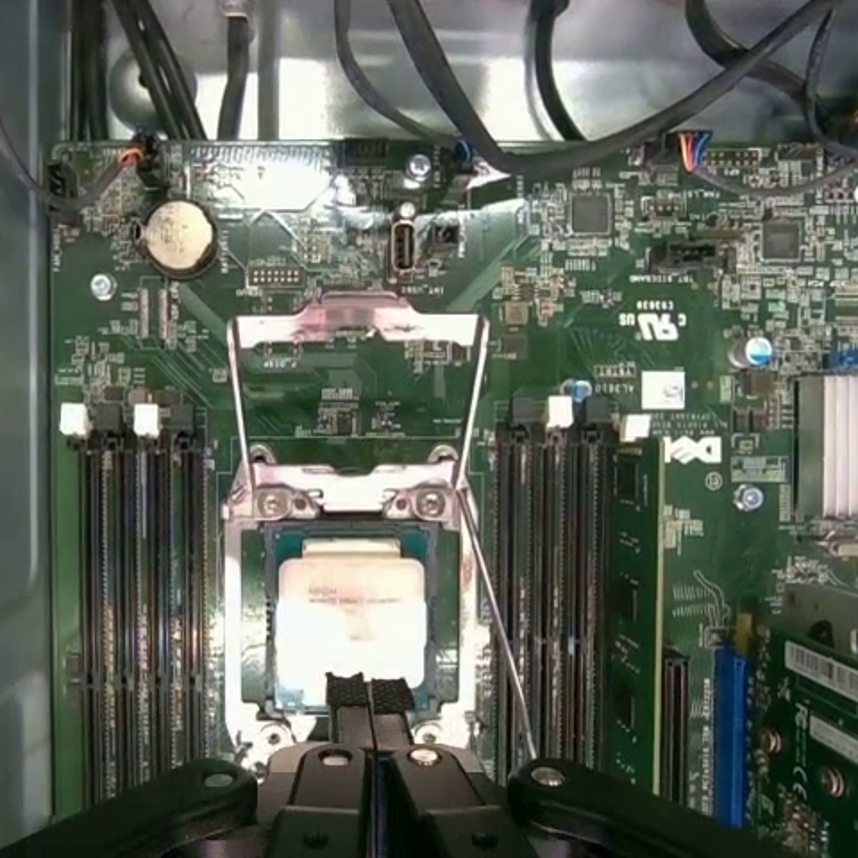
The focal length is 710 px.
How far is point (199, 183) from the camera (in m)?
0.213
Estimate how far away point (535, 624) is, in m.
0.214
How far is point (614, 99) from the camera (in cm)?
22.6
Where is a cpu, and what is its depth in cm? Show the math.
Position in the image: (345, 617)
Edge pixels: (274, 624), (426, 624)
Span in the image = 426 - 274 = 152 px
True span ≈ 4.5 cm
Distance from the camera = focal length × true span / span in the image = 710 × 4.5 / 152 = 21.0 cm
